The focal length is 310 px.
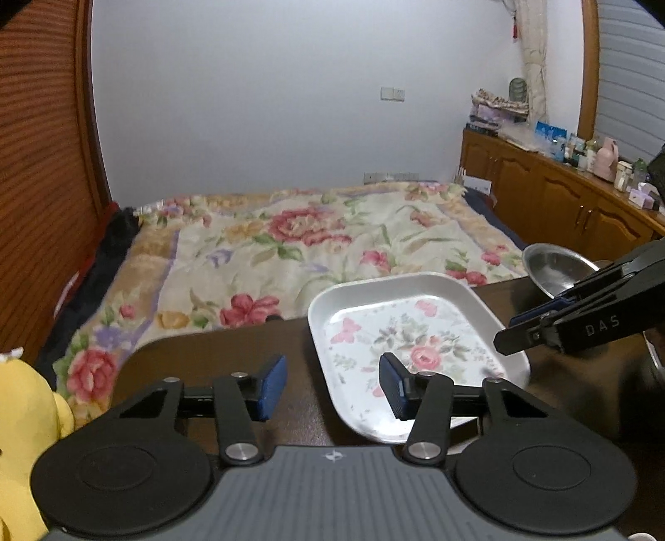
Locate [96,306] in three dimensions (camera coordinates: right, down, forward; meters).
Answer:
(-0.560, 0.043, 0.559)

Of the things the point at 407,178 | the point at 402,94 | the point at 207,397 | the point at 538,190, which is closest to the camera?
the point at 207,397

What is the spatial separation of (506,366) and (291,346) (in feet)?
0.558

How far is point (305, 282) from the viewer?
0.753m

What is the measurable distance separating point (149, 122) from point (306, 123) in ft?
3.291

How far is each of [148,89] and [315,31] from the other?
106.5 cm

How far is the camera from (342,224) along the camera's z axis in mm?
1033

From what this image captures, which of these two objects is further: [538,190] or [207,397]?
[538,190]

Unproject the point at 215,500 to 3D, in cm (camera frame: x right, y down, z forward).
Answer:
(-2.2, 3.8, 4.3)

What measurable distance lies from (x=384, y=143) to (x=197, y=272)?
5.368 feet

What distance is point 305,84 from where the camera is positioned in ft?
5.144

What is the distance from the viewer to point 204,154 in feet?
5.460

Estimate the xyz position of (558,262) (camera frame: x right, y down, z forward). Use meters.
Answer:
(0.262, -0.030, 0.295)

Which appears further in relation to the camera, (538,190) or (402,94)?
(402,94)

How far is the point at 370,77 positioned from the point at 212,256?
157.8 centimetres

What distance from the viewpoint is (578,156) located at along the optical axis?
4.126 feet

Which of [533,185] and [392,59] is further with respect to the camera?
[392,59]

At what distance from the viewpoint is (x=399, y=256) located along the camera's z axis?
887mm

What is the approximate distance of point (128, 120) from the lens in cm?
137.9

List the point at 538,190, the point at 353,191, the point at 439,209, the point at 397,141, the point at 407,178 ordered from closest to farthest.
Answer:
the point at 439,209
the point at 353,191
the point at 538,190
the point at 397,141
the point at 407,178

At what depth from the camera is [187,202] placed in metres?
1.085

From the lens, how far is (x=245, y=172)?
71.13 inches

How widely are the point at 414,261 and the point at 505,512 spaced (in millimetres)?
856
